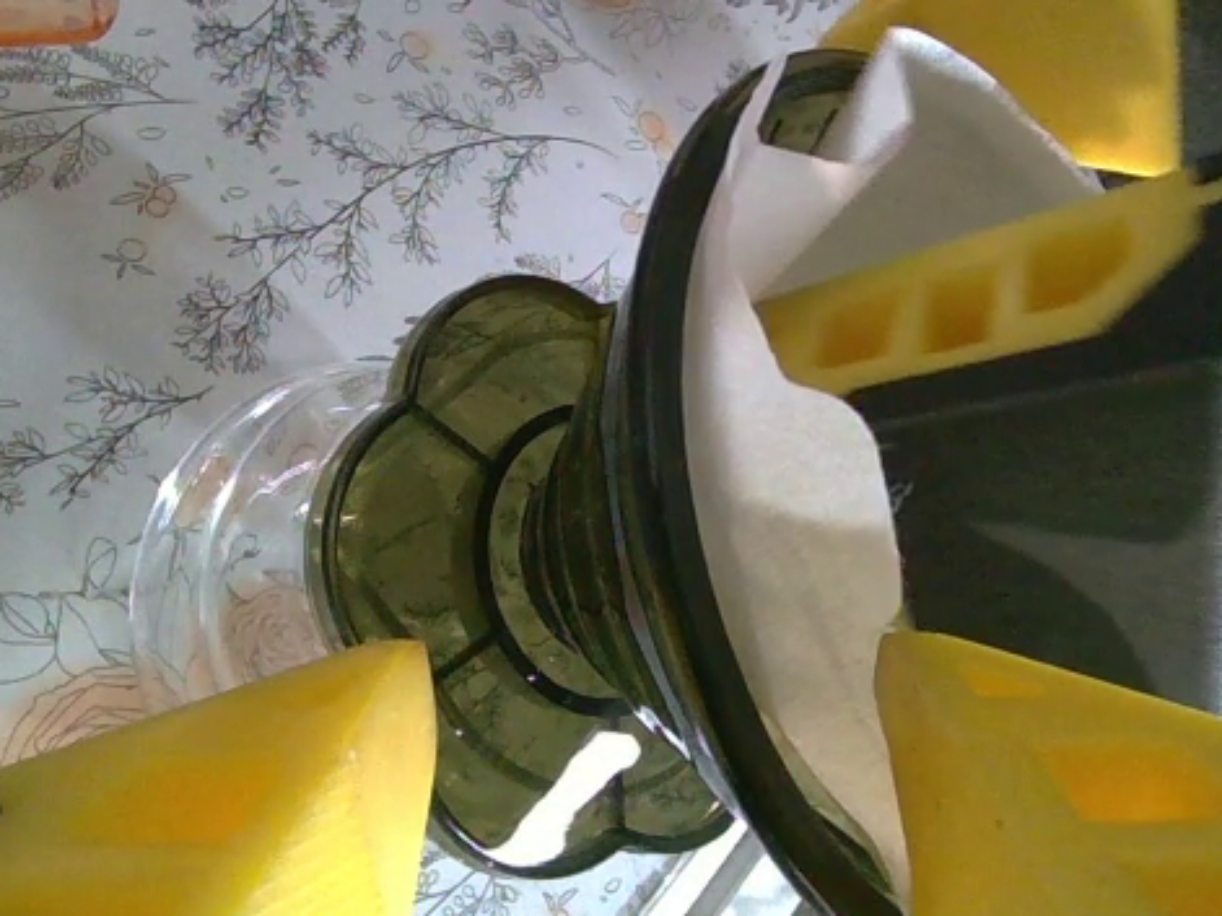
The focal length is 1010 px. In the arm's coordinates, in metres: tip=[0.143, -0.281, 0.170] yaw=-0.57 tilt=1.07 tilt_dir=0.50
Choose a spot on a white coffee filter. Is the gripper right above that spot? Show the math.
White coffee filter: at (834, 468)
Where the gripper would land: (653, 682)
Error right in the image: about 0.002 m
Error up in the image: about 0.017 m
Image right, in the arm's axes = (cos(yaw), sin(yaw)) = (cos(-0.57), sin(-0.57)) = (0.842, -0.540)
Image up, in the arm's axes = (-sin(yaw), cos(yaw)) = (0.540, 0.842)
Move = error right * image right + error up * image up = 0.002 * (0.842, -0.540) + 0.017 * (0.540, 0.842) = (0.011, 0.013) m
Goal = tip + move = (0.143, -0.281) + (0.011, 0.013) = (0.154, -0.268) m
Distance to move = sqrt(0.011^2 + 0.013^2) = 0.017 m
Lined up (within 0.02 m)? 0.017 < 0.02, so yes
